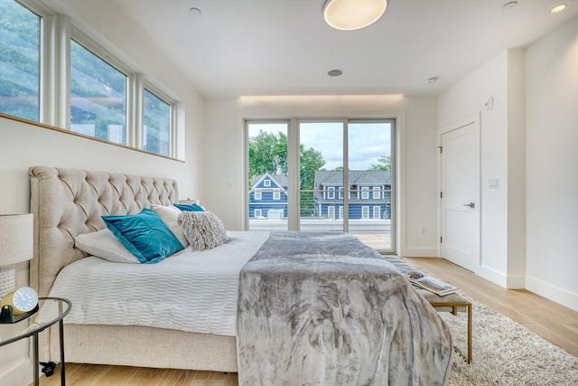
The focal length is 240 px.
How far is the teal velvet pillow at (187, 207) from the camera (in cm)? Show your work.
Opposite edges: (174, 206), (203, 207)
Real size: about 29.4 cm
Size in the image = sqrt((203 - 174)^2 + (207 - 206)^2) = 29 px
Depth = focal length * real size / size in the image = 240 * 29.4 / 29 = 243.3 cm
